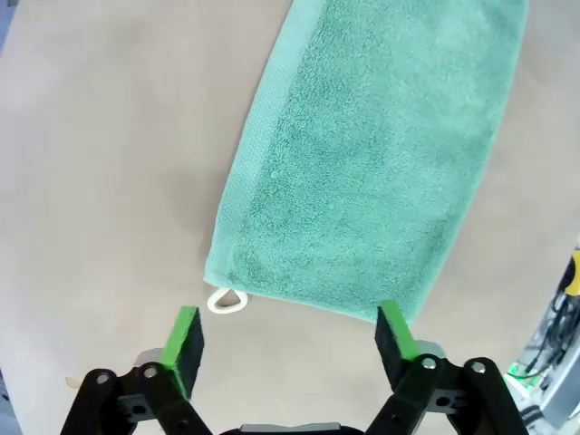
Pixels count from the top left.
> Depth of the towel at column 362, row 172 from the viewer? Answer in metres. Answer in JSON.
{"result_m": 0.221}
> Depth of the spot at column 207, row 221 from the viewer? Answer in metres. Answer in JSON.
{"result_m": 0.218}
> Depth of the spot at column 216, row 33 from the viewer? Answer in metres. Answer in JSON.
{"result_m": 0.179}
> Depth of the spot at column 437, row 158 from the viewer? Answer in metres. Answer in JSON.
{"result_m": 0.226}
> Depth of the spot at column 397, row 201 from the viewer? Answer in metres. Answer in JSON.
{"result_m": 0.232}
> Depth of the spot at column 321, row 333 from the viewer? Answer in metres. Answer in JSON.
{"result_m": 0.261}
